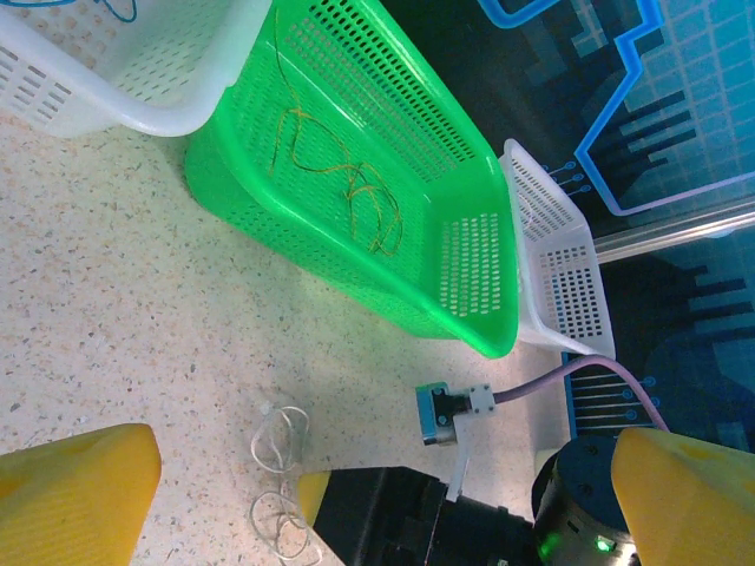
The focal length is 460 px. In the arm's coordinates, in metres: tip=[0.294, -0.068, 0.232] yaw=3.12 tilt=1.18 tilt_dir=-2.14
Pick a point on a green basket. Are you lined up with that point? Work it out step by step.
Green basket: at (336, 61)
Spot straight below the gripper: (27, 471)
Gap right in the image ≈ 0.137 m
Gap up in the image ≈ 0.373 m
Image right, in the arm's axes = (cos(yaw), sin(yaw)) = (cos(3.12), sin(3.12)) = (-1.000, 0.022)
Image up, in the arm's axes = (-sin(yaw), cos(yaw)) = (-0.022, -1.000)
Move = gap right * image right + gap up * image up = 0.137 * (-1.000, 0.022) + 0.373 * (-0.022, -1.000) = (-0.145, -0.370) m
Goal = tip + move = (0.294, -0.068) + (-0.145, -0.370) = (0.149, -0.438) m
Distance to move = sqrt((-0.145)^2 + (-0.370)^2) = 0.397 m
Lined up (within 0.02 m)? 0.397 >= 0.02, so no
